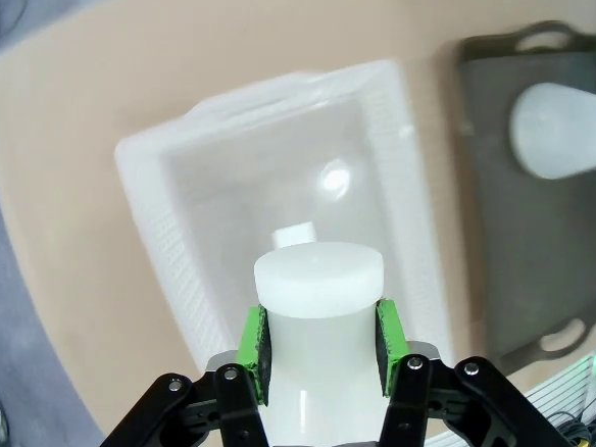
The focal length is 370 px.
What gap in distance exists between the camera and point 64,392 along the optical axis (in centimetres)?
120.4

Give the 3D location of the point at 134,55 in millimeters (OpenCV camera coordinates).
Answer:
(-153, -156, 296)

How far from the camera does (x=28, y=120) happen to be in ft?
0.966

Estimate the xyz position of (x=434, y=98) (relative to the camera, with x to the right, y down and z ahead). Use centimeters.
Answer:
(13.4, -12.4, 33.4)

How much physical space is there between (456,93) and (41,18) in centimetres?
145.4

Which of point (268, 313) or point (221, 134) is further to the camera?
point (221, 134)

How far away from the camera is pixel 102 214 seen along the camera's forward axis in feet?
1.063

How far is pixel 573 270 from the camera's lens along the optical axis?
394 millimetres

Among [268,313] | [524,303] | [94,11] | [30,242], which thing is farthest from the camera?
[524,303]

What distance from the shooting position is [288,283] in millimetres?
129

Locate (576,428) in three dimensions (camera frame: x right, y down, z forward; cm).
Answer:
(76.2, 56.6, 68.8)

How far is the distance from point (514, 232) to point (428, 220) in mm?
115

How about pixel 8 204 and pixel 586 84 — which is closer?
pixel 8 204

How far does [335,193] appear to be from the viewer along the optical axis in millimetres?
342

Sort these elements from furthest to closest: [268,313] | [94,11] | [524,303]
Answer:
[524,303] → [94,11] → [268,313]

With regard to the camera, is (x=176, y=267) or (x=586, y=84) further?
(x=586, y=84)

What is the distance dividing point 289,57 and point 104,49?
0.178 m

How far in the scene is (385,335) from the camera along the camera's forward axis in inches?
4.87

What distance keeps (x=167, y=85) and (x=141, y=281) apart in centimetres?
18.9

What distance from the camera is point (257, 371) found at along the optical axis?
0.372 ft

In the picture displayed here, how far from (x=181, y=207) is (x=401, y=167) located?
20.7 cm

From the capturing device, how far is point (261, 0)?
0.298 meters

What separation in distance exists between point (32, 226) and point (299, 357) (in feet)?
1.102
